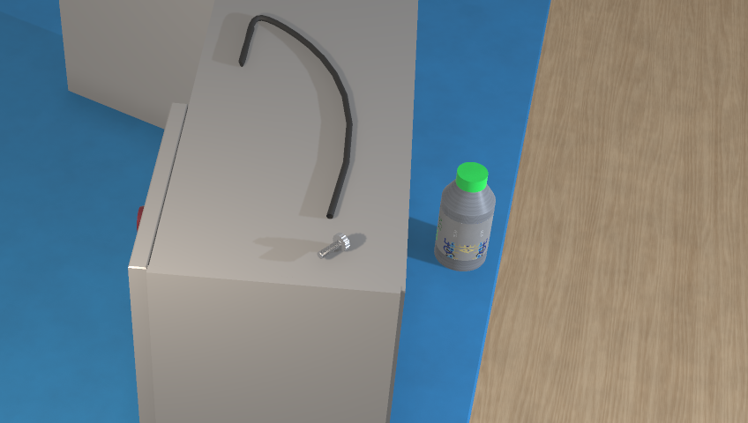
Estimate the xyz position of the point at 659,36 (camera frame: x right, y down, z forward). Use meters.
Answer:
(0.672, -0.412, 3.174)

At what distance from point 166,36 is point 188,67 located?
0.127 feet

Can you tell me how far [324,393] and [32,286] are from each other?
0.364 meters

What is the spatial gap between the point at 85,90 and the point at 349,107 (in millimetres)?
461

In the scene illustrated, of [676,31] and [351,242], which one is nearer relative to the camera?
[351,242]

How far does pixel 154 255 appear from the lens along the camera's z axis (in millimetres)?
1012

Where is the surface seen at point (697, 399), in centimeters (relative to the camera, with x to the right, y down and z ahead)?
(56.2, 32.7, 234.3)

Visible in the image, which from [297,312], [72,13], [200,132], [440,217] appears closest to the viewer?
[297,312]

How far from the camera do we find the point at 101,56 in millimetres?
1455

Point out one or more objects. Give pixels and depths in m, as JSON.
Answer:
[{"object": "bolt", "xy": [337, 244], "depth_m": 1.020}]

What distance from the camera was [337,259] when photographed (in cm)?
102.1

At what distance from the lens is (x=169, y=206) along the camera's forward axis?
3.453 ft

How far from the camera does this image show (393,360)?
3.458ft

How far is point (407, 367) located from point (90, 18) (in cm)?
51.4

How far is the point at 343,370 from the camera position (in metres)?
1.059

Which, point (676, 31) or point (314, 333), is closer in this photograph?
point (314, 333)

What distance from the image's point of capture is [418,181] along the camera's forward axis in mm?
1443

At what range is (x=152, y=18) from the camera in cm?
138.4
